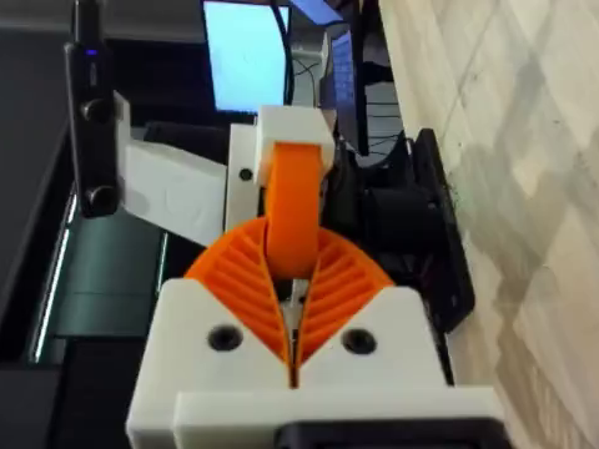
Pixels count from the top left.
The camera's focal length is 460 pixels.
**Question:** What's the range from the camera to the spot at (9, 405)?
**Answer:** 206.8 cm.

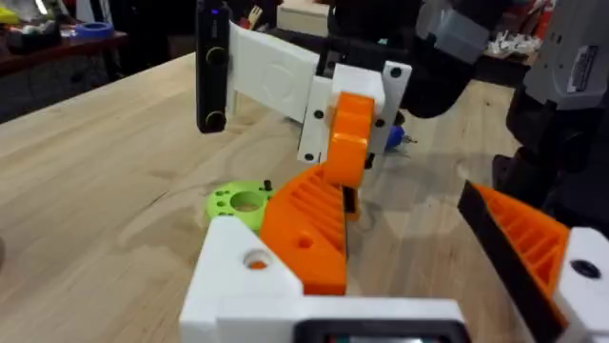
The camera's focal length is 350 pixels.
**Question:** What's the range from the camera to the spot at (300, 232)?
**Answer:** 12.5 cm.

